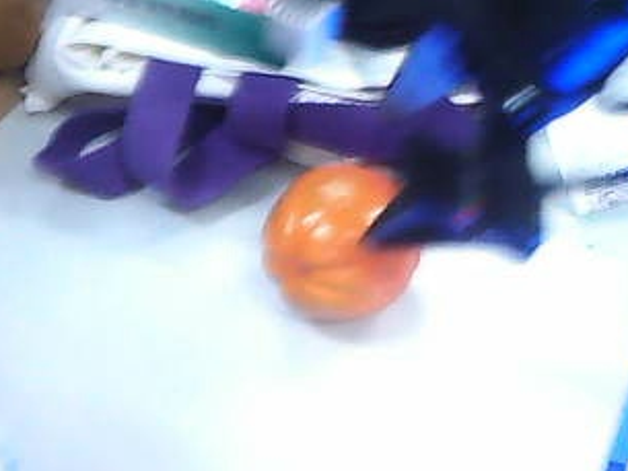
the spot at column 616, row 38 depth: 304 mm
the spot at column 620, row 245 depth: 498 mm
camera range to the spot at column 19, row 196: 592 mm
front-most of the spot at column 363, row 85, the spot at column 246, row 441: the spot at column 246, row 441
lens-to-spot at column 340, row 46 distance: 564 mm
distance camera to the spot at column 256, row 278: 523 mm
